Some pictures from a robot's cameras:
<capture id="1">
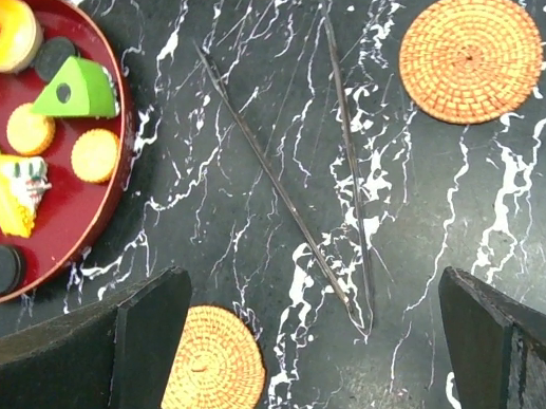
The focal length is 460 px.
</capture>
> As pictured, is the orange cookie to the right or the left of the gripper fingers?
left
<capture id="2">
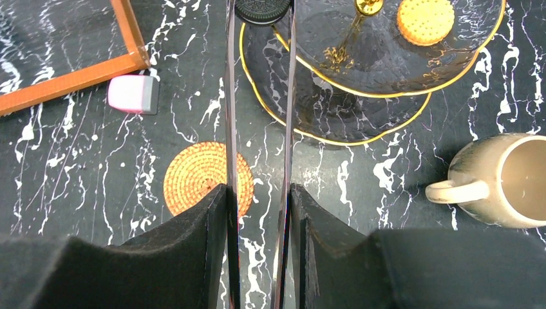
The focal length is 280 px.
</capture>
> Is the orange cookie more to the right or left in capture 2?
right
